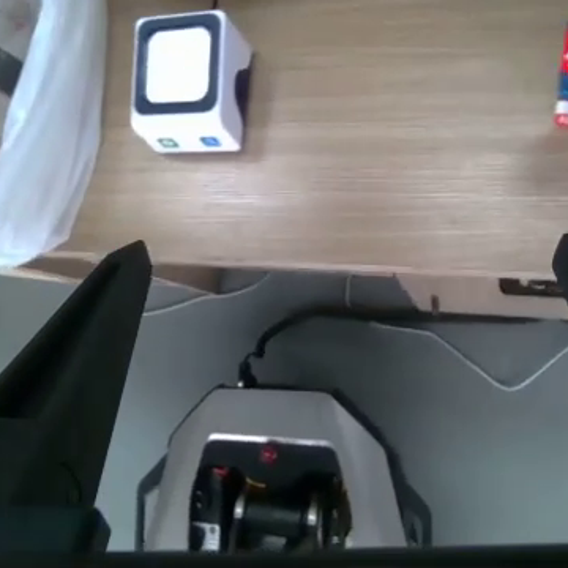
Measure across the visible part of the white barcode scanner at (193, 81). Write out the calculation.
Actual span ≈ 10.6 cm
Edges: (133, 78), (248, 84)
Span in pixels = √((248 − 133)² + (84 − 78)²) = 115 px
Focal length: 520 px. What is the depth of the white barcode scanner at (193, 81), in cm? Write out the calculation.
Depth = focal length × actual span ÷ span in pixels = 520 × 10.6 ÷ 115 = 47.9 cm
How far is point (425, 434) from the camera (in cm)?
111.3
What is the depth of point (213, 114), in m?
0.451
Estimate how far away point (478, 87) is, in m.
0.449
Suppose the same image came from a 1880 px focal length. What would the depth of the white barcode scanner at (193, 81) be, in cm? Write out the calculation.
Depth = focal length × actual span ÷ span in pixels = 1880 × 10.6 ÷ 115 = 173.3 cm
